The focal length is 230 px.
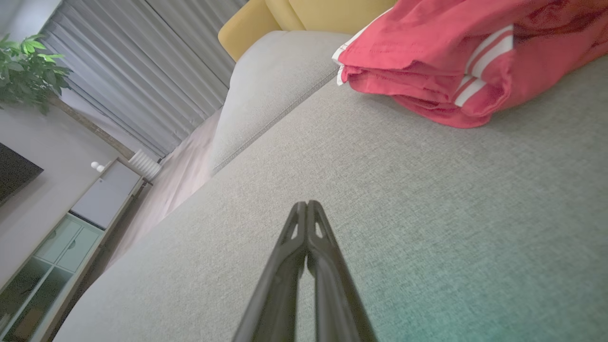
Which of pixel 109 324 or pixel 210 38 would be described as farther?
pixel 210 38

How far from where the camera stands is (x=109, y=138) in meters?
2.932

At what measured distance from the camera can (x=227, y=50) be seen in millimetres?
2511

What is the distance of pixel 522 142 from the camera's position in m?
0.135

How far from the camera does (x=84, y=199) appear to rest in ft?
6.769

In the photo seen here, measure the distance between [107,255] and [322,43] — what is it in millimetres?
2627

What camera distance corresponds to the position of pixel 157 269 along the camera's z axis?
30.4 centimetres

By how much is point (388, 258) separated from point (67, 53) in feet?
14.876

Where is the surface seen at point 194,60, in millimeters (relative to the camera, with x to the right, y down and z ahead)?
(-1504, -1792, 3180)

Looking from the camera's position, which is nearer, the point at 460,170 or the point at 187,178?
the point at 460,170

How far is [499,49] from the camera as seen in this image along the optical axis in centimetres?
12.5

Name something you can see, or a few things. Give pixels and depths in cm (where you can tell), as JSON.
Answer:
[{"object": "plant", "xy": [29, 71]}, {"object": "garment", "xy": [427, 61], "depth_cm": 13.2}, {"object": "cabinet", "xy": [71, 223], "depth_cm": 186.6}]

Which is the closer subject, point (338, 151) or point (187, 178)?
point (338, 151)

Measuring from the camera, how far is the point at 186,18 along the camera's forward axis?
2917 millimetres

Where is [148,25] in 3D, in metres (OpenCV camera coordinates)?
(-1.987, -2.097, 2.884)

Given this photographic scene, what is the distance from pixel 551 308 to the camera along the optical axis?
0.092 meters

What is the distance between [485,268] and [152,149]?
4444 millimetres

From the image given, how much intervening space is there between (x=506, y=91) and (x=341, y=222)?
4.92 inches
